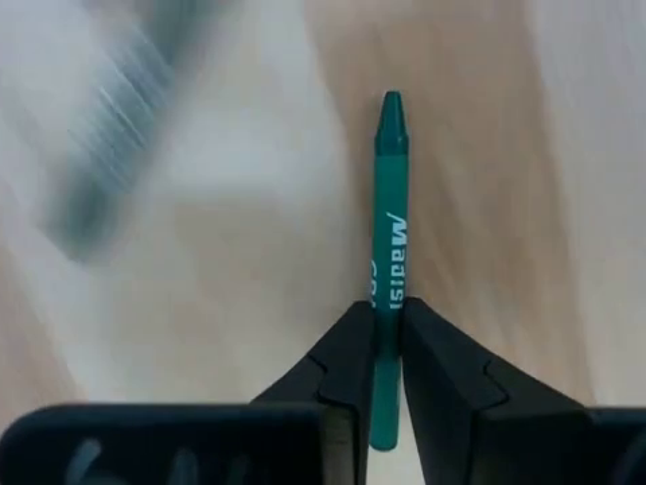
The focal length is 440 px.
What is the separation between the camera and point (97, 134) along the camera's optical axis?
0.328 ft

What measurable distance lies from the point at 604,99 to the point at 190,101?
9.1 centimetres

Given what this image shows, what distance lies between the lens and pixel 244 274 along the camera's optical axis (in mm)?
107

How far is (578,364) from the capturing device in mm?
109

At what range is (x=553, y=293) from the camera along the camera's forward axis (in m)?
0.10

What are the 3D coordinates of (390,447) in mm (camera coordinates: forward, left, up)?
(108, -17, -52)

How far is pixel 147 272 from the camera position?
108 mm

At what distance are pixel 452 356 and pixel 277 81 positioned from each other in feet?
0.22

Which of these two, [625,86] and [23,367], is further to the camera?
[23,367]

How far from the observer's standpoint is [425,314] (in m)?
0.09

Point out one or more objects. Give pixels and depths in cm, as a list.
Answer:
- green crayon [385,270]: 9.7 cm

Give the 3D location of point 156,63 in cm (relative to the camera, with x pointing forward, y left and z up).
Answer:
(9.5, 3.5, 3.8)

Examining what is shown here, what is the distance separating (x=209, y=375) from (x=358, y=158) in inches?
2.66

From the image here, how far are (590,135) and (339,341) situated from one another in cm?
7.3

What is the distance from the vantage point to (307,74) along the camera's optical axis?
0.10m

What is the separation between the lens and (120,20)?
3.69 inches
